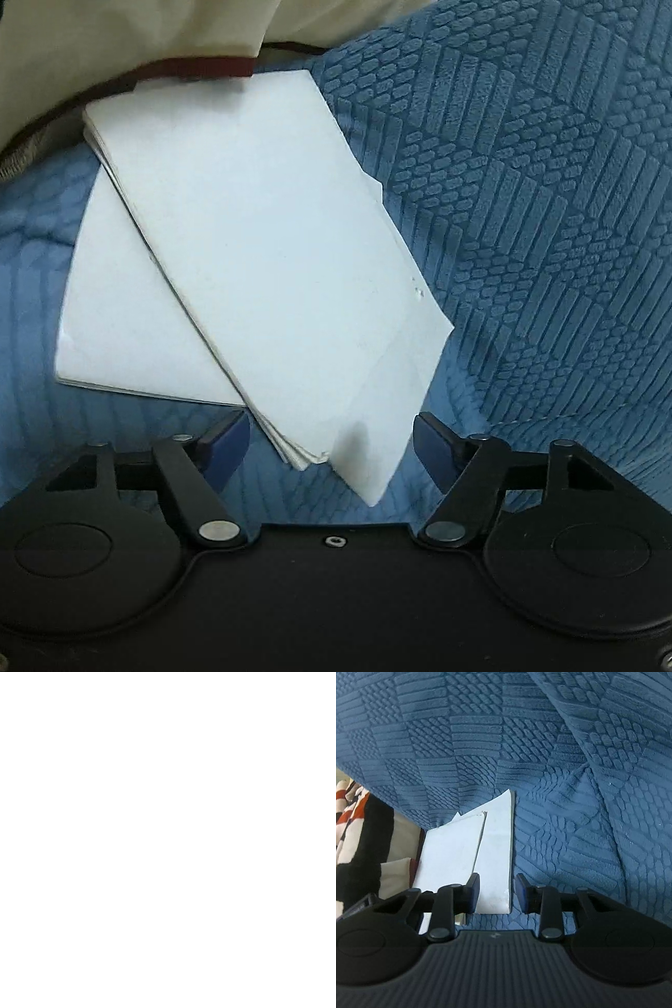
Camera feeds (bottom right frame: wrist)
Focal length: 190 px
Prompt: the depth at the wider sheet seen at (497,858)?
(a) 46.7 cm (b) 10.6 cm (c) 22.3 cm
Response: c

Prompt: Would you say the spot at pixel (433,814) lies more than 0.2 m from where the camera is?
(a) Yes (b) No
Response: a

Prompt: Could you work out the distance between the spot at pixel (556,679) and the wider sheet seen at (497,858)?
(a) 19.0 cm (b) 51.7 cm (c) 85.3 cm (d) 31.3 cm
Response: a

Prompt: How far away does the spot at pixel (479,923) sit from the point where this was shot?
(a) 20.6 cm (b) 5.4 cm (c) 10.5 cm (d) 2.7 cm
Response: a

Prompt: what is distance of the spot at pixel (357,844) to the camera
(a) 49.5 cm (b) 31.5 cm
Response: b

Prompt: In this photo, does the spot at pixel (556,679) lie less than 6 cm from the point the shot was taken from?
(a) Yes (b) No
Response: b

